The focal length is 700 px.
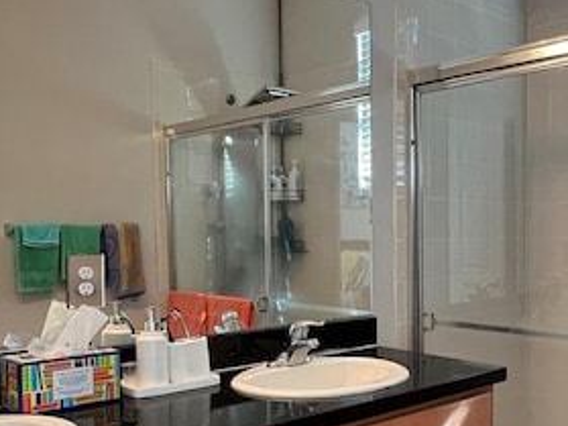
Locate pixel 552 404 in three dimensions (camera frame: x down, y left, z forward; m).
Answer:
(0.77, -1.09, 2.63)

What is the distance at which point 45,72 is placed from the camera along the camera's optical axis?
5.54 feet

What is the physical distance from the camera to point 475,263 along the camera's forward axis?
8.50 ft

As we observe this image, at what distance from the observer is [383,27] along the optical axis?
2.35 metres

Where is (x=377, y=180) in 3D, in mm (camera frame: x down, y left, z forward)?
(-104, -318, 2323)

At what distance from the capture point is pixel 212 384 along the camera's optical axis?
168 centimetres

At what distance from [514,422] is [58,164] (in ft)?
6.42

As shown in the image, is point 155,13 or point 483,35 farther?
point 483,35

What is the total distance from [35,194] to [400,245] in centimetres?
118

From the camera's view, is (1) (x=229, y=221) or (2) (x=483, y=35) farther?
(2) (x=483, y=35)

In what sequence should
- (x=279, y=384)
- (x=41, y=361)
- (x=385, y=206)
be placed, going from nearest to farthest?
(x=41, y=361) < (x=279, y=384) < (x=385, y=206)

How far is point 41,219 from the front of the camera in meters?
1.65

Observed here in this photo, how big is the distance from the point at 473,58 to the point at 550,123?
1.66 feet

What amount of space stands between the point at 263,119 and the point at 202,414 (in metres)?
0.96

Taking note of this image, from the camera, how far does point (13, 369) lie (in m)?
1.49

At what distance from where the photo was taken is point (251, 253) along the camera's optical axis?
6.76ft

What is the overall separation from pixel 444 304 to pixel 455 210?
1.15ft

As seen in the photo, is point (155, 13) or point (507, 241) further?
point (507, 241)

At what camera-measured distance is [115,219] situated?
175cm

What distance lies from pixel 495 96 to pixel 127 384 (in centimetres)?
176

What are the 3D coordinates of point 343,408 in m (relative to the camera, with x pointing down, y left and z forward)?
(0.42, -0.13, 1.46)

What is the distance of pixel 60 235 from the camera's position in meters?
1.67

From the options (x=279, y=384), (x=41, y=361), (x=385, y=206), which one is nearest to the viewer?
(x=41, y=361)
